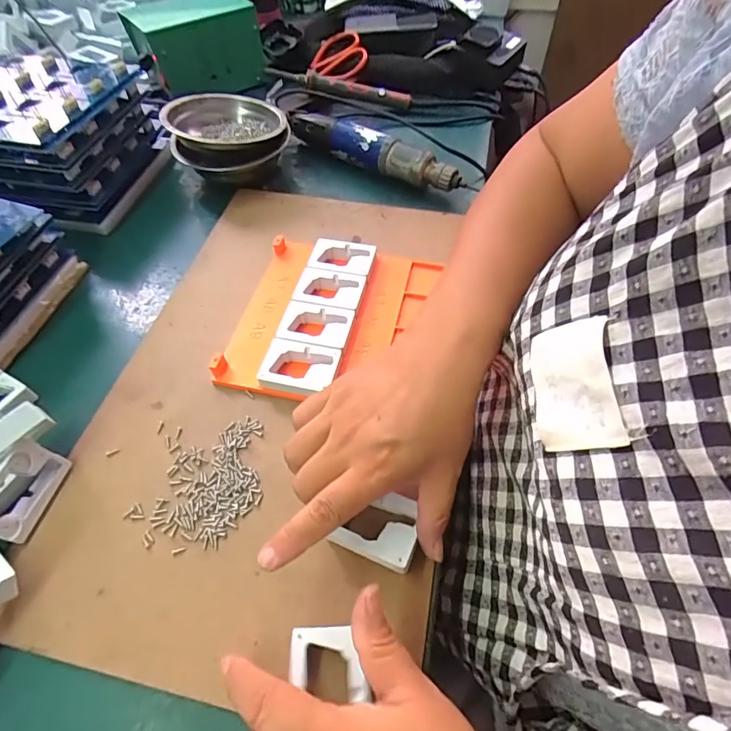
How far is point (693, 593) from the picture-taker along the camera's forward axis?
6.04 inches

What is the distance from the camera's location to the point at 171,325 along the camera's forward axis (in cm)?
39.4

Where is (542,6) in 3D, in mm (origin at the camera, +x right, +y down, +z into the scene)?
(276, -560, 702)

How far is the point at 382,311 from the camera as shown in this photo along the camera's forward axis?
0.39m

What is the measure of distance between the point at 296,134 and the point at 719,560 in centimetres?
54.6

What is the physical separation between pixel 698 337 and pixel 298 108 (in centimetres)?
52.0

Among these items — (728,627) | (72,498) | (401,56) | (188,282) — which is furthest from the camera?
(401,56)

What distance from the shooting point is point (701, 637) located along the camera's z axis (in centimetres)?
15.0

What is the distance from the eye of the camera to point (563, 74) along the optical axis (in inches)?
31.67

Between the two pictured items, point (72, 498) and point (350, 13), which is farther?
point (350, 13)

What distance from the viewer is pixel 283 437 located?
1.081ft

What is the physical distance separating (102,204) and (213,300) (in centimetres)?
17.0

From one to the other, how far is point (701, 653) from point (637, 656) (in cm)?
2.5

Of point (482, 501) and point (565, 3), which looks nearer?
point (482, 501)

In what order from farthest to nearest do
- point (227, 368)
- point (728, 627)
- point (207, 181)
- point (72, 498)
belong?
point (207, 181) > point (227, 368) > point (72, 498) > point (728, 627)

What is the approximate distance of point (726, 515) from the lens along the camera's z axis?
0.500ft

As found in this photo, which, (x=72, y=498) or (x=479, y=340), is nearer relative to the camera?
(x=479, y=340)

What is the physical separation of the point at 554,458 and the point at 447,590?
0.16m

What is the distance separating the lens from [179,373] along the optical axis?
0.37 metres

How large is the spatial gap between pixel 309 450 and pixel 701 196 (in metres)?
0.22

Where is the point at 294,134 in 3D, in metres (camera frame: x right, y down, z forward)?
(-0.085, -0.276, 0.536)

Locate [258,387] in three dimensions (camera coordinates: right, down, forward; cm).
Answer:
(-8.3, 1.7, 35.1)

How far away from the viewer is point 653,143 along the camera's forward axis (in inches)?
8.77
